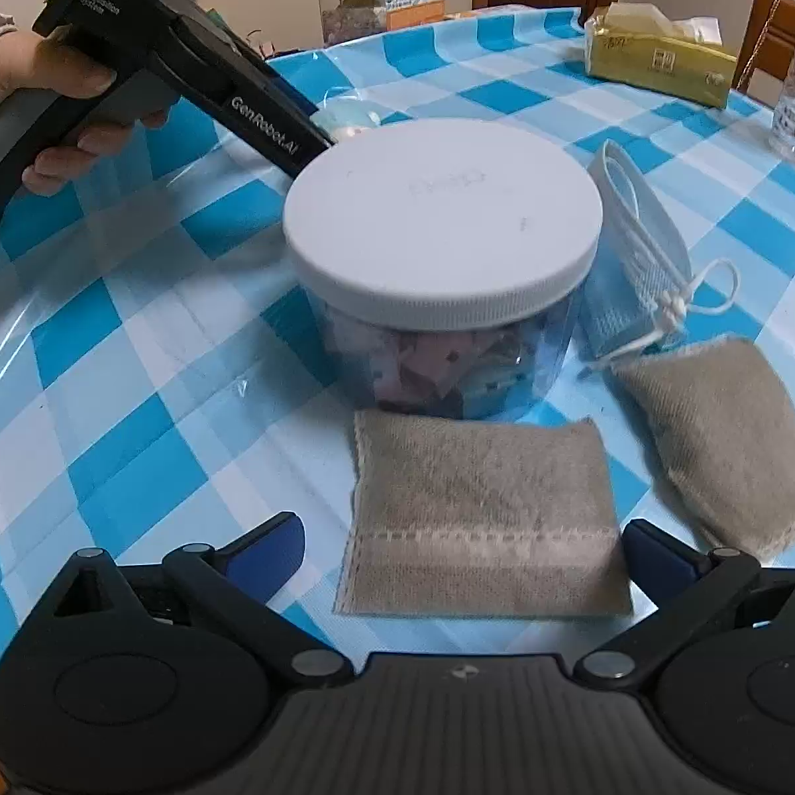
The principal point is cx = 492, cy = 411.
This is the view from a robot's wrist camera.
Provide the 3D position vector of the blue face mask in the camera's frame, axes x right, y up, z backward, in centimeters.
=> (6.4, 5.2, -16.7)
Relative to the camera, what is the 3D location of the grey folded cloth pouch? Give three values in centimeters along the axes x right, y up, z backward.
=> (0.5, -3.2, -13.3)
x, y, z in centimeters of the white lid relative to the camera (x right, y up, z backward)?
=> (-0.6, 4.5, -12.5)
